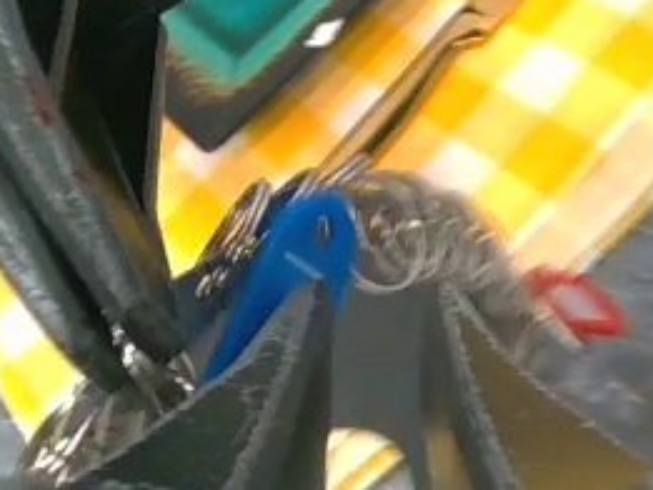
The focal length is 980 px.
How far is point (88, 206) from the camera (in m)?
0.122
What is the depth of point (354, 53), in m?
0.414
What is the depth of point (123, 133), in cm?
15.9
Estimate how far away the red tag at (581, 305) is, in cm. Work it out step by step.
True span ≈ 3.3 cm
Endpoints: (542, 265), (612, 336)
Span in pixels = √((612 − 542)² + (336 − 265)²) = 100 px
Distance from the camera = focal length × true span / span in pixels = 980 × 3.3 / 100 = 32.3 cm
